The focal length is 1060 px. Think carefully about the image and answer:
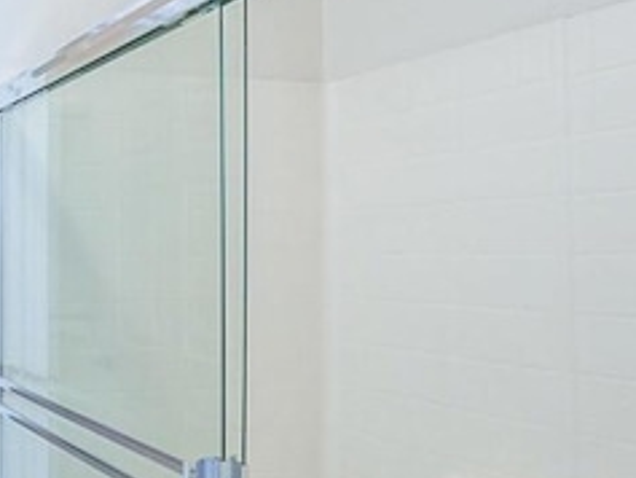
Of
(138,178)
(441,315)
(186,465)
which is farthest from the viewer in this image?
(441,315)

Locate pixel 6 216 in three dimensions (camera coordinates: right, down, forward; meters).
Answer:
(-0.71, -0.05, 2.35)

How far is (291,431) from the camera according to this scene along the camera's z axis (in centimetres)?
277

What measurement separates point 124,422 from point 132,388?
0.06m

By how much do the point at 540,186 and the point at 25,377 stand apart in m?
1.12

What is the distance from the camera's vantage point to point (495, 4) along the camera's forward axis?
2.31 meters

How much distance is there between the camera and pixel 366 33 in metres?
2.73

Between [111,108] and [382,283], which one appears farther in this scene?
[382,283]

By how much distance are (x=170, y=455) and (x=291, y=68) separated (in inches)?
56.7

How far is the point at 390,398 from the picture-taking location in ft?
8.49

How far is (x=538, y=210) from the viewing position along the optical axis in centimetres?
217

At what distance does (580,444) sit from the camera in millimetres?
2007

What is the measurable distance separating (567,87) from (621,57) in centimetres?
15

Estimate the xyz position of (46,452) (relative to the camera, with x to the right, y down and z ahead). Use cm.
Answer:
(-55, 44, 209)

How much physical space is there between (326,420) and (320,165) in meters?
0.67

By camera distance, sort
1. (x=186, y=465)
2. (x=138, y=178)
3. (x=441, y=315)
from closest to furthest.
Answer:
(x=186, y=465), (x=138, y=178), (x=441, y=315)

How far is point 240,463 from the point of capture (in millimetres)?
1488

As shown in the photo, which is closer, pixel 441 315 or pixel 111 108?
pixel 111 108

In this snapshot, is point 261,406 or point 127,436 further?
point 261,406

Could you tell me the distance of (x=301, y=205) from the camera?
282 centimetres

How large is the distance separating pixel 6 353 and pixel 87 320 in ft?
1.26

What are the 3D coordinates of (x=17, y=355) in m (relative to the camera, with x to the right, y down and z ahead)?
(-0.66, 0.25, 2.25)

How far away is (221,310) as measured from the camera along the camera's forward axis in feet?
5.34
